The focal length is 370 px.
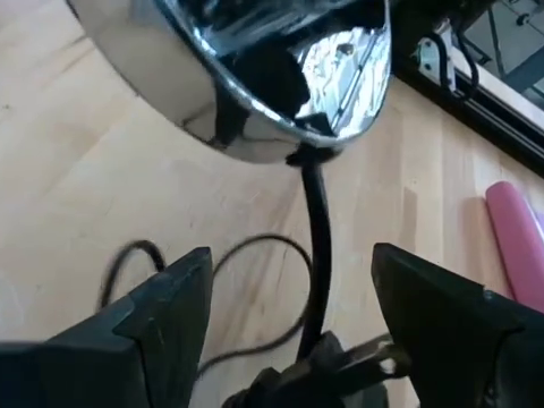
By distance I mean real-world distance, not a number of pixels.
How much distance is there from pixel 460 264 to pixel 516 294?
0.056 metres

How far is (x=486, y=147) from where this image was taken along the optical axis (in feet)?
1.430

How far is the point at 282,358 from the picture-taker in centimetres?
19.8

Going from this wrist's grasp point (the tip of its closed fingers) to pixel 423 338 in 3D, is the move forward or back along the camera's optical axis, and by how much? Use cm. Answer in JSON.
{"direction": "back", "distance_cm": 2.8}

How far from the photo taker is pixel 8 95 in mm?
200

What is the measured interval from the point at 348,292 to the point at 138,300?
0.624 ft

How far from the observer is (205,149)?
0.245 m

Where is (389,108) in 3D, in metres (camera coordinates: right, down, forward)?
(0.118, -0.097, 0.380)

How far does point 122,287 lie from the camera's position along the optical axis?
178mm

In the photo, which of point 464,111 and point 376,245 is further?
point 464,111

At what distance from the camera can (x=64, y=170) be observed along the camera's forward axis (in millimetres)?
194

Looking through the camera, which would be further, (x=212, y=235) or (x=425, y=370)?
(x=212, y=235)

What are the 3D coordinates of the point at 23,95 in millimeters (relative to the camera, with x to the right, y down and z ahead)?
(-143, -62, 204)

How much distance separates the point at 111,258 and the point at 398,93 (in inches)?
13.55

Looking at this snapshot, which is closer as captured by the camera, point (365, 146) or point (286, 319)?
point (286, 319)

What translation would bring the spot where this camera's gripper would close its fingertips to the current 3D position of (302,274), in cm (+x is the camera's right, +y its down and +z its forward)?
(1.3, 2.5, 12.1)

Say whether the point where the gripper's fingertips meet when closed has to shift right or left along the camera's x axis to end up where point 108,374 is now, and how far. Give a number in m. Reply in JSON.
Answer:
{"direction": "left", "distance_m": 0.027}

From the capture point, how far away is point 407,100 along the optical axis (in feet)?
1.331

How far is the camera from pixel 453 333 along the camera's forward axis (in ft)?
0.233

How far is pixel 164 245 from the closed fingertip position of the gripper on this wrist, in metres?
0.109

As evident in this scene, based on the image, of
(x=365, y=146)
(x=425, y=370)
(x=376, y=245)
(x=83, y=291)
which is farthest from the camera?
(x=365, y=146)

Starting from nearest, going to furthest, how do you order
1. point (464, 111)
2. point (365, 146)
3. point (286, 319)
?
point (286, 319) < point (365, 146) < point (464, 111)

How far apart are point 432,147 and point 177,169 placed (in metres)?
0.270

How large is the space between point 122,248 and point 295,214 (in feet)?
0.375

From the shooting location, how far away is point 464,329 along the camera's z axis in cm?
6.8

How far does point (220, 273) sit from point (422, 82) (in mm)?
336

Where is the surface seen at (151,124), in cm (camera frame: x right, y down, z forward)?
(-7.8, -5.2, 23.5)
